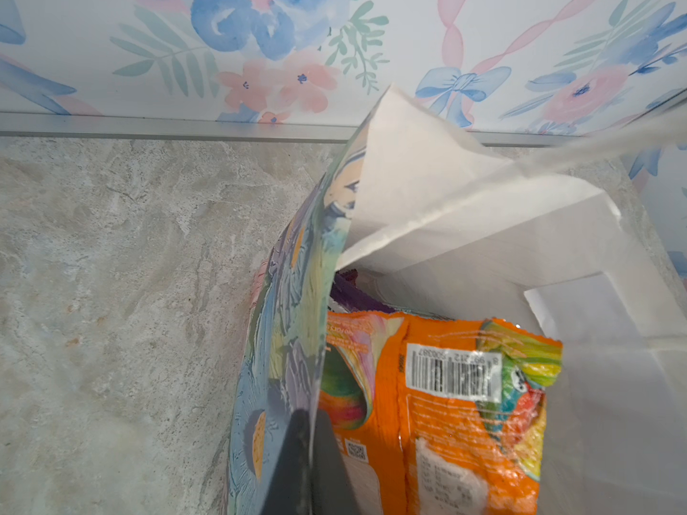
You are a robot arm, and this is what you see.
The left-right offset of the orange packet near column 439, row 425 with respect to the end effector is 1.9 inches to the right.
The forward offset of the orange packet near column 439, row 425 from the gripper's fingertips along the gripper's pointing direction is 0.7 inches.
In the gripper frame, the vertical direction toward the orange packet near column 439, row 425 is down.
